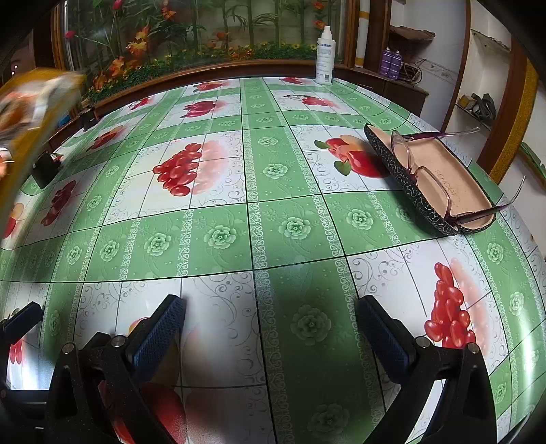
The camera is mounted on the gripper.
How far back from the lens is pixel [278, 121]?
approximately 25.5 cm
the depth at pixel [198, 302]?
approximately 11.4 cm
Work out how far pixel [344, 403] is from the camera's viewpoint.
approximately 7.8 cm
I need to know which of pixel [312, 100] and pixel [209, 202] is farther from the camera.
pixel [312, 100]
Order pixel [106, 299] and pixel [109, 194] by distance to the camera: which is closest?
pixel [106, 299]
